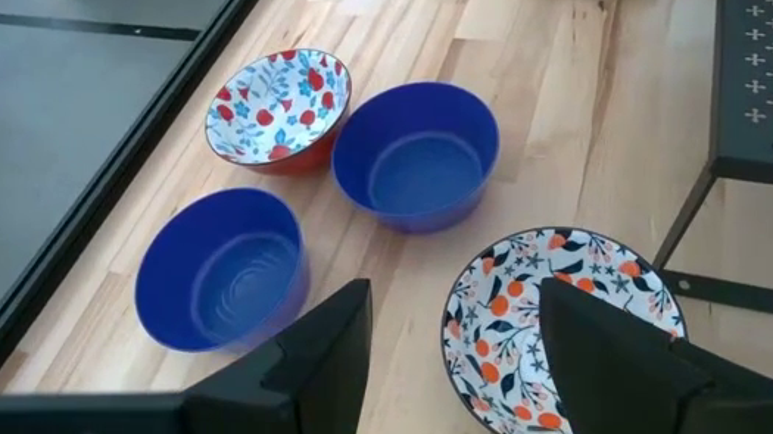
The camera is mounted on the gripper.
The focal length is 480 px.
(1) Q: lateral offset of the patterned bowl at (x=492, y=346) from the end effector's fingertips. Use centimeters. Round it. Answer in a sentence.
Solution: To line the gripper up with the patterned bowl at (x=492, y=346), it needs to move 3 cm right.
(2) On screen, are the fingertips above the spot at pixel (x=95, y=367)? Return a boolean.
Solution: True.
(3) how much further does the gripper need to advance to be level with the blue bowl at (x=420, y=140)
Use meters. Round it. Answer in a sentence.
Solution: Ignoring sideways offset, the blue bowl at (x=420, y=140) is ahead of the fingertips along the tool axis by 0.29 m.
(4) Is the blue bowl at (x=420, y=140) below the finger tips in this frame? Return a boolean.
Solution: False.
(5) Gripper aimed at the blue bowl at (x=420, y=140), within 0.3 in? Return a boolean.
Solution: false
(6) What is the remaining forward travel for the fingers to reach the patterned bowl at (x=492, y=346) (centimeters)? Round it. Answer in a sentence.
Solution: The along-axis distance from the fingertips to the patterned bowl at (x=492, y=346) works out to 14 cm.
